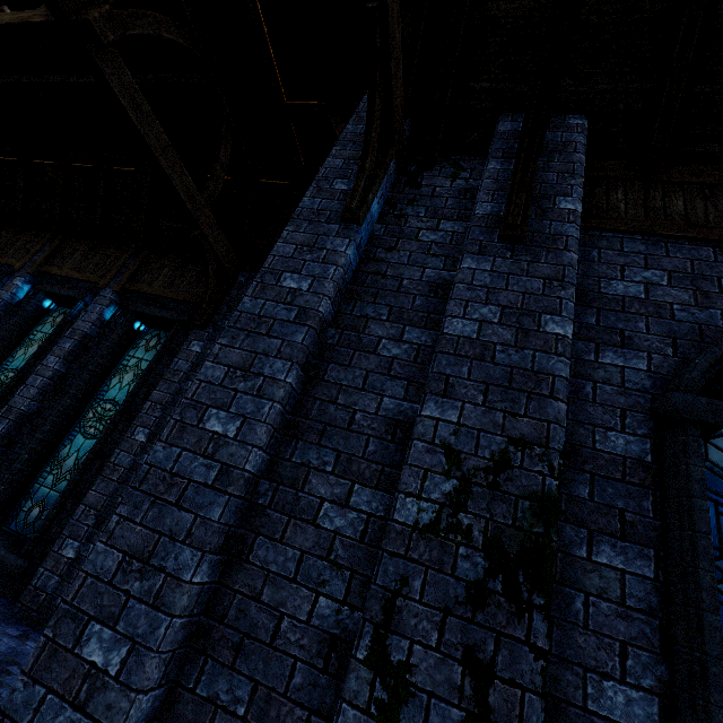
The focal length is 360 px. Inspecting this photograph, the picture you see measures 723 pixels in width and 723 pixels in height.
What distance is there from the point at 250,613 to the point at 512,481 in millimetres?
1954

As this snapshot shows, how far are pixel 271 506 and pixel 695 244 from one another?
177 inches

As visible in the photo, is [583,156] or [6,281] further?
[6,281]

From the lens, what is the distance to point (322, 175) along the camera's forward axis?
4.30 m

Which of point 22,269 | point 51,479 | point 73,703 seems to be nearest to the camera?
point 73,703

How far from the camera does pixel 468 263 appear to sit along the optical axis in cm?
331

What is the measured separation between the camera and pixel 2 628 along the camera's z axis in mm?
4902

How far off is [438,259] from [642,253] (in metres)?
1.90

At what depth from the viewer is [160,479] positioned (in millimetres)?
2678

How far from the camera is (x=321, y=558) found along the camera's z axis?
2.53 m

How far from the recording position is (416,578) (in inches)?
84.7

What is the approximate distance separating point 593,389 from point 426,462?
5.00 feet

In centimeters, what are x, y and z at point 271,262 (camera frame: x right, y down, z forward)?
(-91, -101, 368)

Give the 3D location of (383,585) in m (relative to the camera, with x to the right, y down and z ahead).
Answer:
(0.13, 1.34, 2.15)

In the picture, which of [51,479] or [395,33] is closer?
[395,33]

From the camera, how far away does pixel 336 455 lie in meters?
2.88

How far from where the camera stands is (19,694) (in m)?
2.13

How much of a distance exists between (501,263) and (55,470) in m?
8.65

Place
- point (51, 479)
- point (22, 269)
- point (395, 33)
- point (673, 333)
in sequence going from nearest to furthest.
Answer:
point (673, 333), point (395, 33), point (51, 479), point (22, 269)

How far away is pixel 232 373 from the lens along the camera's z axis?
3.07m

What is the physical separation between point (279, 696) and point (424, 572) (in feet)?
3.82

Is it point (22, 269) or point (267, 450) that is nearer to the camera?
point (267, 450)

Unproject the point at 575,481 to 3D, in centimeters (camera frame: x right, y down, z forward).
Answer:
(151, 85, 255)
